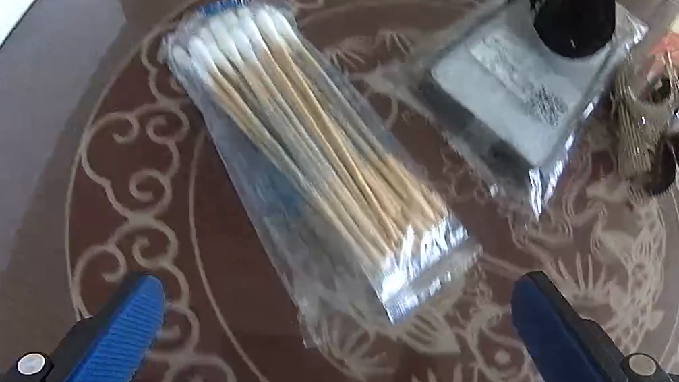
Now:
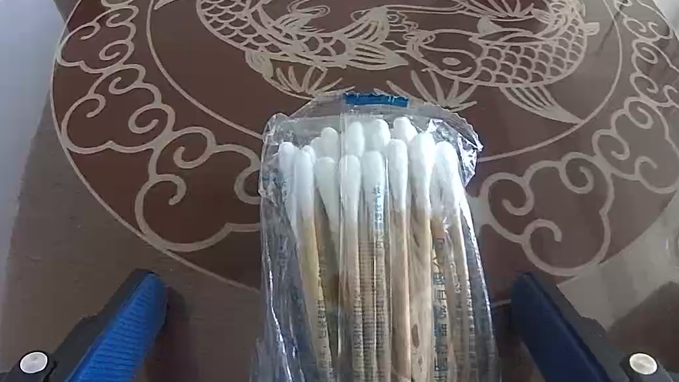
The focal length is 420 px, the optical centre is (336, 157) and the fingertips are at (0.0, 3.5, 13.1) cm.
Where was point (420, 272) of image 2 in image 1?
out of view
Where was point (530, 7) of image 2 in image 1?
[611, 282]
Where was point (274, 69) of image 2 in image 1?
[319, 315]
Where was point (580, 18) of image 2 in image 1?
[651, 304]
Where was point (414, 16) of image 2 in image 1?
[493, 279]
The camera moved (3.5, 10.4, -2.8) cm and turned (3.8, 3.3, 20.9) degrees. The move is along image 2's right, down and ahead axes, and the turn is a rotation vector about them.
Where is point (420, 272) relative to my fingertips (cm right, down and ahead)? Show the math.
Match in image 1: out of view, so can't triangulate
Estimated depth ≈ 8.4 cm
Right of the camera = (x − centre x) × depth / focal length = (420 − 336) × 8.4 / 420 = 1.7 cm
Down from the camera = (y − centre y) × depth / focal length = (272 − 157) × 8.4 / 420 = 2.3 cm
Offset = (right, down, depth) − fingertips = (1.7, 2.3, 8.4) − (0.0, 3.5, 13.1) = (1.7, -1.2, -4.7) cm
Would closing now pinch that exact spot? no
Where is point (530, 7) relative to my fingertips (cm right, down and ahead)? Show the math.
Match in image 1: (611, 282)
Lens distortion: too large to triangulate
Estimated depth ≈ 20.2 cm
Right of the camera ≈ 10.6 cm
Down from the camera ≈ -8.3 cm
Offset = (right, down, depth) − fingertips = (10.6, -8.3, 20.2) − (0.0, 3.5, 13.1) = (10.6, -11.8, 7.1) cm
Would closing now pinch that exact spot? no
